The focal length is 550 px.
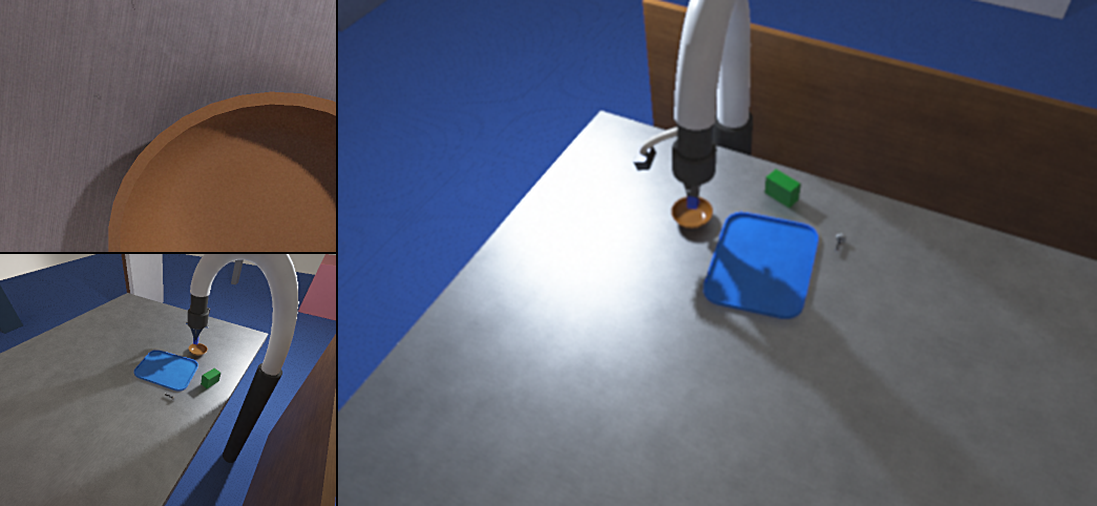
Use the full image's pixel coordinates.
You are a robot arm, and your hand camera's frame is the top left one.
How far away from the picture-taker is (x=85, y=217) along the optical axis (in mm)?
164

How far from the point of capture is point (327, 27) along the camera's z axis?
5.48 inches

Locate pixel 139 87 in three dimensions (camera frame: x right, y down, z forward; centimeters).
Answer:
(-0.8, -1.0, 14.9)

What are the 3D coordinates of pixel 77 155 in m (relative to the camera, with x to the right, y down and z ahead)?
(-0.025, 0.008, 0.157)

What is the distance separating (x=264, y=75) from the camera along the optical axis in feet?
0.476

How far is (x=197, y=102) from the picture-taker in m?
0.149

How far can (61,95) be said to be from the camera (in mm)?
152

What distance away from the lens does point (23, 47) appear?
148 millimetres

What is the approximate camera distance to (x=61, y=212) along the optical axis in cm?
16.4

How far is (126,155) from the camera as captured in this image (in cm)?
15.6

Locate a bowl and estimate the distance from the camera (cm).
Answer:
(274,224), 15.5 cm
